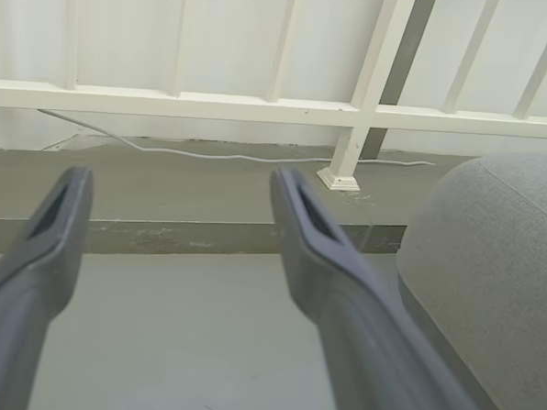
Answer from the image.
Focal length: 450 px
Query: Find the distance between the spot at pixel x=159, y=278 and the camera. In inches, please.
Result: 30.0 in
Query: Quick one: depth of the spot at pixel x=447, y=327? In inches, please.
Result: 26.6 in
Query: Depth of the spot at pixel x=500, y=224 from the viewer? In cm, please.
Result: 61.2 cm
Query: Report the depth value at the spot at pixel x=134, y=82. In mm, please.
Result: 966 mm
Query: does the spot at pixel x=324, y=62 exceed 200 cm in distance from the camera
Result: No
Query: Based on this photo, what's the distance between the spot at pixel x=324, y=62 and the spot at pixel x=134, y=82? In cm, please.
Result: 45.6 cm
